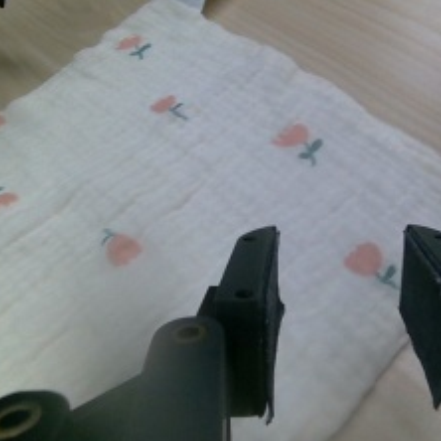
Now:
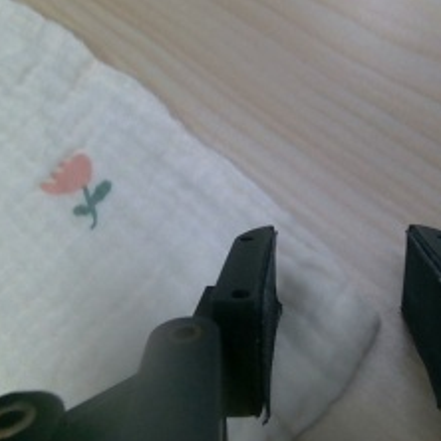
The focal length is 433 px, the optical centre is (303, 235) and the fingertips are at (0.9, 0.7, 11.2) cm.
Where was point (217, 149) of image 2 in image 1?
[391, 124]
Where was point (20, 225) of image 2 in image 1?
[262, 164]
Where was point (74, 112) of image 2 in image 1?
[290, 99]
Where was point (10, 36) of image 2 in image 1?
[237, 55]
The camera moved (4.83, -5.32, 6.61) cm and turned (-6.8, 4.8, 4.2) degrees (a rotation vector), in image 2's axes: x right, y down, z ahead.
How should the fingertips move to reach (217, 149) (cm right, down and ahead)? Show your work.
In image 1: (391, 124)
Lens distortion: small
With the camera's turn undone = (391, 124) rotated by (6.8, -4.8, -4.2) degrees = (346, 64)
Shift in x = 346 - 217 = 129 px
Pixels from centre = 346 - 303 = 43 px
Depth = (focal length * move right - pixels from centre * move ahead) / shift = (433 * 4.83 - 43 * 6.61) / 129 = (2091.39 - 284.23) / 129 = 1807.16 / 129 = 14.0 cm
Right of the camera = (x - centre x) * depth / focal length = (217 - 303) * 14.0 / 433 = -2.8 cm
Down from the camera = (y - centre y) * depth / focal length = (149 - 235) * 14.0 / 433 = -2.8 cm
Offset = (right, down, depth) - fingertips = (-2.8, -2.8, 14.0) - (0.9, 0.7, 11.2) = (-3.7, -3.5, 2.8) cm
Between the fingers? no
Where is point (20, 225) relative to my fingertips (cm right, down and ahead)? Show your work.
In image 1: (262, 164)
Lens distortion: small
With the camera's turn undone = (262, 164) rotated by (6.8, -4.8, -4.2) degrees = (216, 113)
Shift in x = 216 - 20 = 196 px
Pixels from centre = 216 - 303 = -87 px
Depth = (focal length * move right - pixels from centre * move ahead) / shift = (433 * 4.83 - (-87) * 6.61) / 196 = (2091.39 - (-575.07)) / 196 = 2666.46 / 196 = 13.6 cm
Right of the camera = (x - centre x) * depth / focal length = (20 - 303) * 13.6 / 433 = -8.9 cm
Down from the camera = (y - centre y) * depth / focal length = (225 - 235) * 13.6 / 433 = -0.3 cm
Offset = (right, down, depth) - fingertips = (-8.9, -0.3, 13.6) - (0.9, 0.7, 11.2) = (-9.8, -1.0, 2.4) cm
Between the fingers? no
